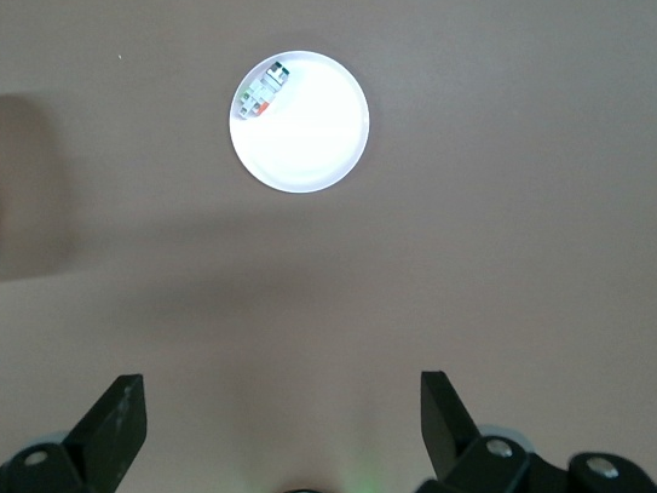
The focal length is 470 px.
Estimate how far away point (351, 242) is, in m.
0.66
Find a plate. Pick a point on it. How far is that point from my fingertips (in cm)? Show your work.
Where the fingertips would meet: at (283, 382), depth ~ 16.4 cm
Plate: at (304, 142), depth ~ 63.7 cm
Forward = object depth - fingertip depth = 63.7 - 16.4 = 47.3 cm
Right of the fingertips ~ -0.2 cm
Down from the fingertips ~ -15.4 cm
Total distance = sqrt(forward**2 + right**2 + down**2) = sqrt(47.3**2 + (-0.2)**2 + (-15.4)**2) = 49.7 cm
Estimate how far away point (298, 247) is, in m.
0.66
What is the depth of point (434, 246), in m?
0.66
